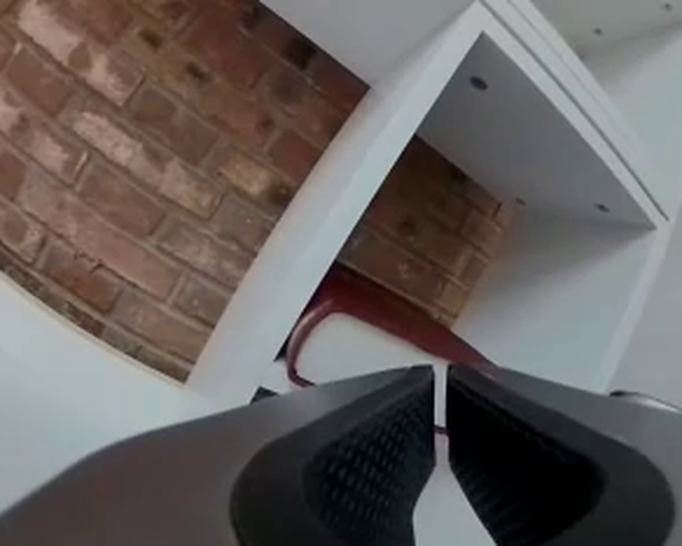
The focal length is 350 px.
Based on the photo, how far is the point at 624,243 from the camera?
262mm

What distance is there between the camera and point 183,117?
15.99 inches

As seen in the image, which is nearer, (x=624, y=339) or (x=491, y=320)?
(x=624, y=339)

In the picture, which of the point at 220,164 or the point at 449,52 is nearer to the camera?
the point at 449,52

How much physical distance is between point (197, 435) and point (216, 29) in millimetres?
472

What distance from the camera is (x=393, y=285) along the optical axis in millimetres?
515

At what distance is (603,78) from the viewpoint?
0.355 metres

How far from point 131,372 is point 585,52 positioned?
0.764 metres

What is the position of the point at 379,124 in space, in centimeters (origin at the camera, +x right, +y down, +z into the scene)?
(1.9, -8.2, 18.5)

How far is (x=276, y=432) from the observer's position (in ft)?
0.248

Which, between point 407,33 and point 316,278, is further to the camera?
point 407,33

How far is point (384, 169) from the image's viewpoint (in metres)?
0.171

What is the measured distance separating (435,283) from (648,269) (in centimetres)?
31.7

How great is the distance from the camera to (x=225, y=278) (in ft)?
1.522

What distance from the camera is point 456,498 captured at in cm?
32.8

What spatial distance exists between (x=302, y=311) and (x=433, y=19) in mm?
211

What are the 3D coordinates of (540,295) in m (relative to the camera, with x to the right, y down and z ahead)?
(0.209, 0.031, 0.339)

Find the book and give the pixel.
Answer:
(367,313)
